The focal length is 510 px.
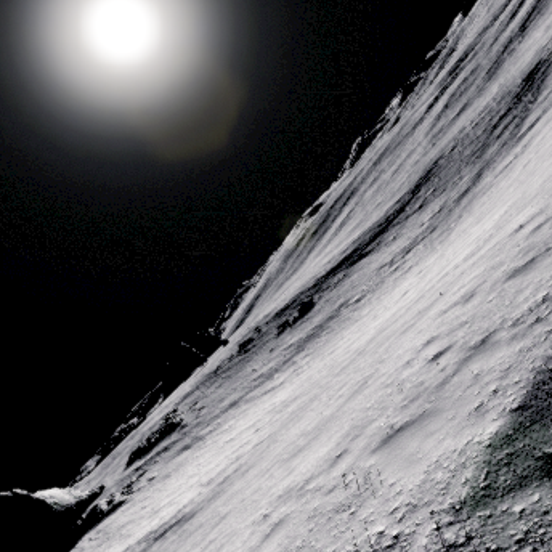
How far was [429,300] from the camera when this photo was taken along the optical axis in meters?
13.6

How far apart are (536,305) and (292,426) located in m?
9.01

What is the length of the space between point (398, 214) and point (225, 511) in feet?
135

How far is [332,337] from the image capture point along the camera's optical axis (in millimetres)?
30384

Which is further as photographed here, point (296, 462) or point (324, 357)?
point (324, 357)

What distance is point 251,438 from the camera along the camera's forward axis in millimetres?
19798

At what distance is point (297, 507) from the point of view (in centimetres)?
754

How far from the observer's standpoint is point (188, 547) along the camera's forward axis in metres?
11.6

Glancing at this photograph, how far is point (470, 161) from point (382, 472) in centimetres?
3887

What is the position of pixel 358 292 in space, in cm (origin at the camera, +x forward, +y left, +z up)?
(3752, -636, -129)

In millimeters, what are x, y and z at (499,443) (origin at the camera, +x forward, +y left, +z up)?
(4916, -2293, -1709)

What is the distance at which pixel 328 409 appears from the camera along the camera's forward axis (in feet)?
39.0

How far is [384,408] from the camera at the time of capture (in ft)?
27.2

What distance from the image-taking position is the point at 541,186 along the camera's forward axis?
13.8 metres

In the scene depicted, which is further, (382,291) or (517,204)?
(382,291)

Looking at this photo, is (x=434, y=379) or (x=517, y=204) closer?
(x=434, y=379)

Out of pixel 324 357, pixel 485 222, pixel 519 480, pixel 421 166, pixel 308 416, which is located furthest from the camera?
pixel 421 166

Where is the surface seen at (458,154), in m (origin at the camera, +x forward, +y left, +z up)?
(45.45, -16.95, 11.08)

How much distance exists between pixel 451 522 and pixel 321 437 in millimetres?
5645

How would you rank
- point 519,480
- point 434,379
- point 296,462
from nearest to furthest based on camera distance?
point 519,480, point 434,379, point 296,462

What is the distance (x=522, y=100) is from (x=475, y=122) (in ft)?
31.0

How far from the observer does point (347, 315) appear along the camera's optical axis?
111ft

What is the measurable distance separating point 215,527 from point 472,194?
2745cm
